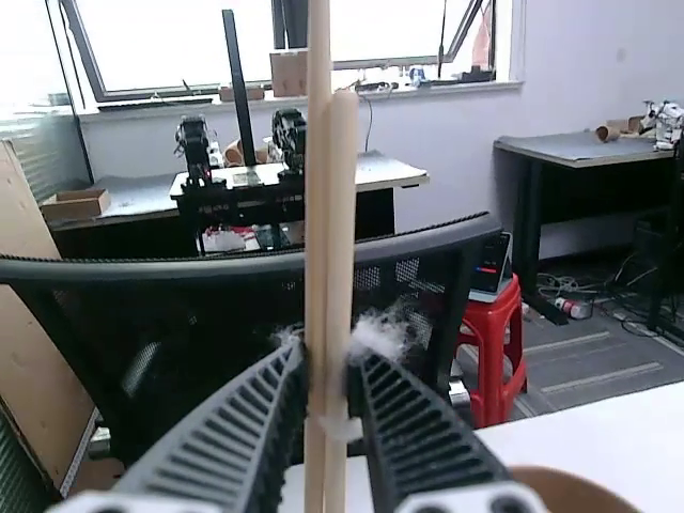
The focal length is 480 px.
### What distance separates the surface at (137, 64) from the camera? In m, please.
About 2.144 m

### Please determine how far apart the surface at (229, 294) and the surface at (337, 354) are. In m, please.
About 0.339 m

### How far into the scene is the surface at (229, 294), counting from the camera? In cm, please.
About 45.0 cm

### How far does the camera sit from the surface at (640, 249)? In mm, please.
About 2237 mm

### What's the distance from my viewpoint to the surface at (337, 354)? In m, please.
About 0.128 m

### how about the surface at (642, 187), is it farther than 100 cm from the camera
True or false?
True

